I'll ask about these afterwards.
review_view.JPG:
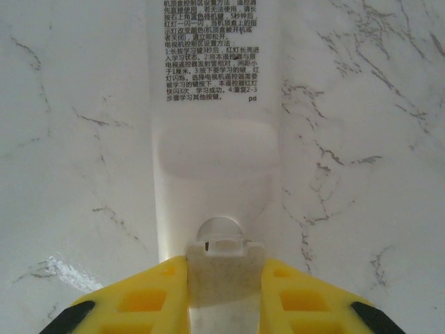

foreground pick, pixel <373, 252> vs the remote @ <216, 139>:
The remote @ <216, 139>
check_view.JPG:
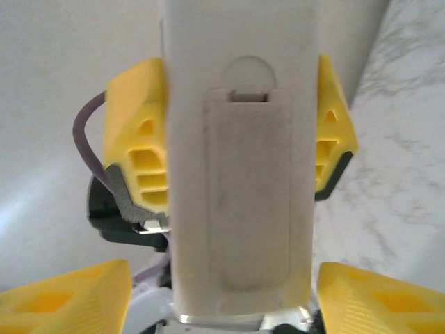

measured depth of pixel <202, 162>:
8 cm
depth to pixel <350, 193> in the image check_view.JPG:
58 cm
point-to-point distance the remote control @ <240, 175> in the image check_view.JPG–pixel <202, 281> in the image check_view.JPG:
4 cm
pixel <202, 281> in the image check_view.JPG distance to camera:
9 cm
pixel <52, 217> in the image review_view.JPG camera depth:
12 cm
